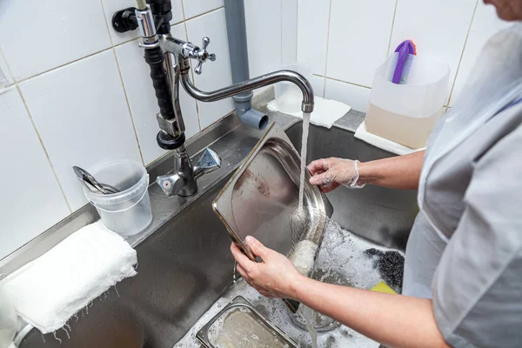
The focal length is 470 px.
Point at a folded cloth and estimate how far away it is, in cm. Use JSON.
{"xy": [319, 110], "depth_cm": 132.5}
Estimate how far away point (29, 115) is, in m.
0.855
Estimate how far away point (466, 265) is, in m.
0.588
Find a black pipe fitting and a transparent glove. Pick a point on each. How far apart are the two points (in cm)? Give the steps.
Black pipe fitting: pixel (160, 82), depth ≈ 93.8 cm
Transparent glove: pixel (334, 173), depth ≈ 102.6 cm
Gap in the image plane ≈ 40.1 cm
Depth gap = 102.6 - 93.8 = 8.8 cm
Straight-line distance = √(gap in the image plane² + depth gap²) = √(40.1² + 8.8²) = 41.1 cm
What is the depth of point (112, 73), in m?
0.948
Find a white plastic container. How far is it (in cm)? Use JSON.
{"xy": [408, 102], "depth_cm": 113.4}
